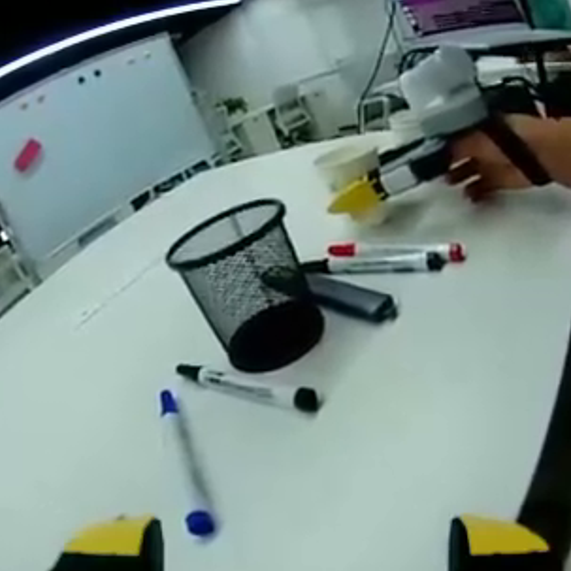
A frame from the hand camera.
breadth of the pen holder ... 7 cm
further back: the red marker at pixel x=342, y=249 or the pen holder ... the red marker
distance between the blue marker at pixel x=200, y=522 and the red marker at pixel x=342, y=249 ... 27 cm
